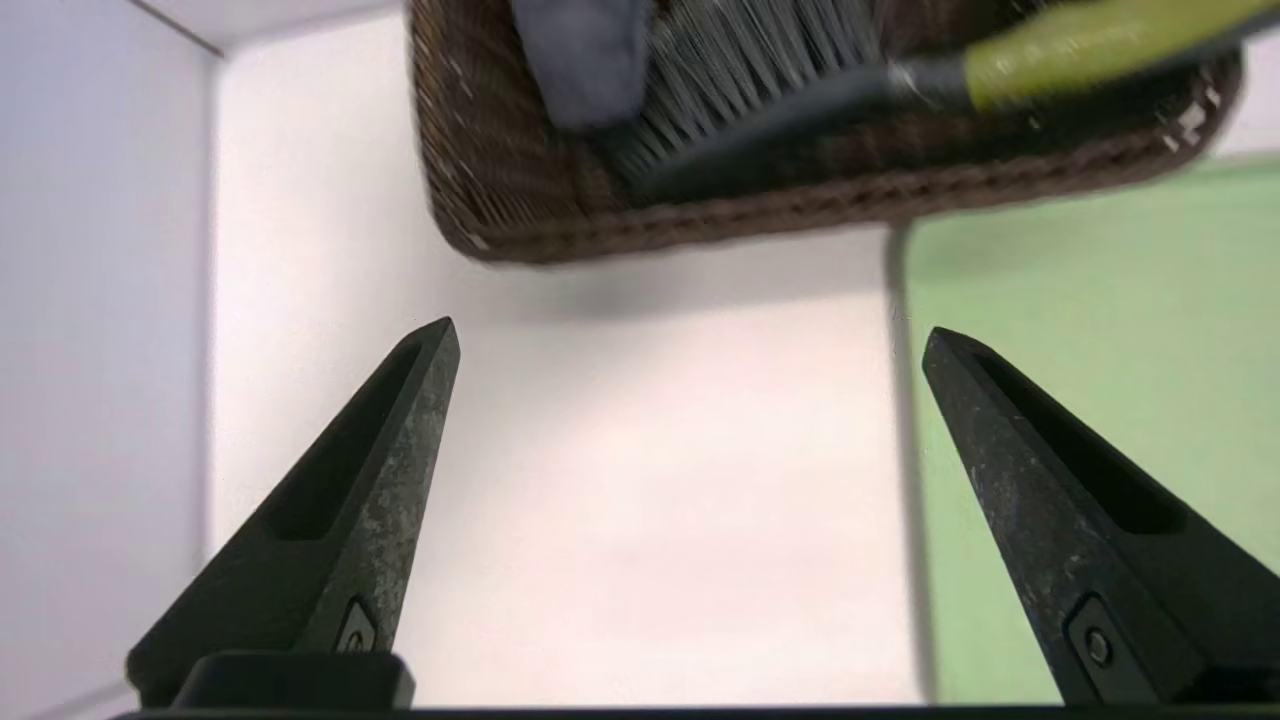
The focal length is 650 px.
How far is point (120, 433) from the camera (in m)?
0.368
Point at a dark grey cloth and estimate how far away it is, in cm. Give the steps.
Pixel: (584, 36)
Edges: (530, 65), (646, 65)
Size in the image = 646 - 530 = 116 px
True size ≈ 5.5 cm
Depth = focal length * true size / size in the image = 650 * 5.5 / 116 = 30.8 cm
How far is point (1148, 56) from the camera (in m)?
0.202
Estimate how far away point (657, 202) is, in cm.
30.9
